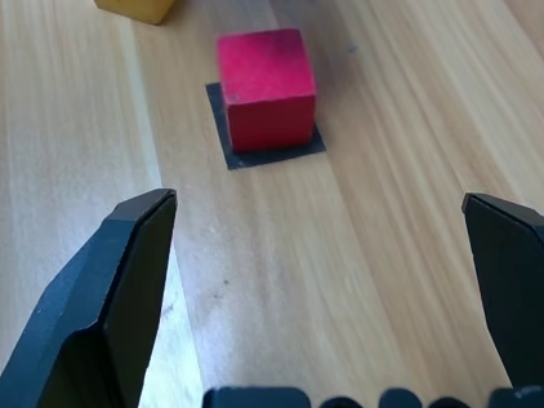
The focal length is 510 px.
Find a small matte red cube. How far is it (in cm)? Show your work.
Location: (268, 88)
Opposite edges: (260, 32), (277, 147)
Size in the image = √((277 - 260)² + (147 - 32)²) = 116 px
Real size ≈ 5.4 cm
Depth = focal length × real size / size in the image = 510 × 5.4 / 116 = 23.7 cm
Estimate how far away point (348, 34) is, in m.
0.286
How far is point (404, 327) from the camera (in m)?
0.212
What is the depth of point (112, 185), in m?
0.239
